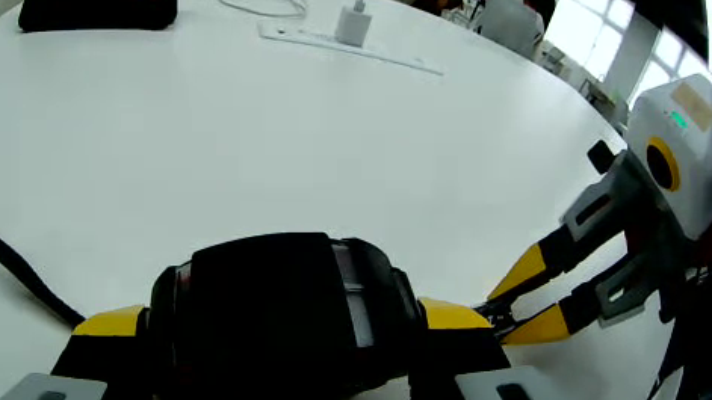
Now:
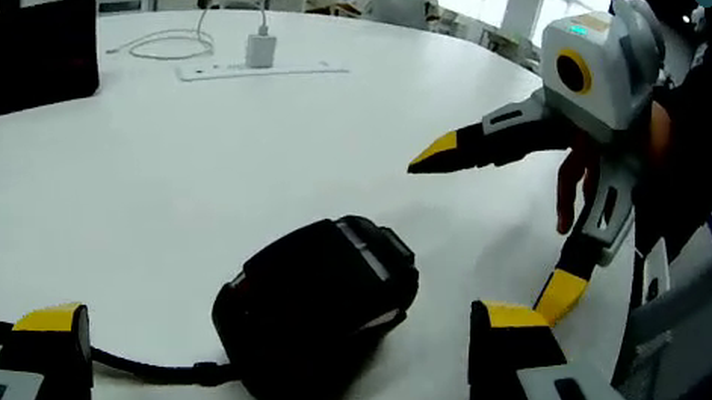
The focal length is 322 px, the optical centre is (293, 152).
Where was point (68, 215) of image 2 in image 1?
[87, 138]
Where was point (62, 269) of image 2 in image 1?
[57, 189]
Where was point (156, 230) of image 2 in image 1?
[166, 179]
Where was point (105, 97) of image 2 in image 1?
[177, 34]
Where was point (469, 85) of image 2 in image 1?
[559, 127]
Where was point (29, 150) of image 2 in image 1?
[79, 67]
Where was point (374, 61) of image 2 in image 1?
[469, 72]
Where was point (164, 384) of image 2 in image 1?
hidden
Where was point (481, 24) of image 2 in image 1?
[585, 73]
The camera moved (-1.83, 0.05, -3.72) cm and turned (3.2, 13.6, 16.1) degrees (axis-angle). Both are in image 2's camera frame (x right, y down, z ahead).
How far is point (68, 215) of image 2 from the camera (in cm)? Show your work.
Match in image 1: (87, 138)
Lens distortion: too large to triangulate
Depth: about 19.2 cm
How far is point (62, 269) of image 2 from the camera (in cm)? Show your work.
Match in image 1: (57, 189)
Lens distortion: too large to triangulate
Depth: about 15.6 cm
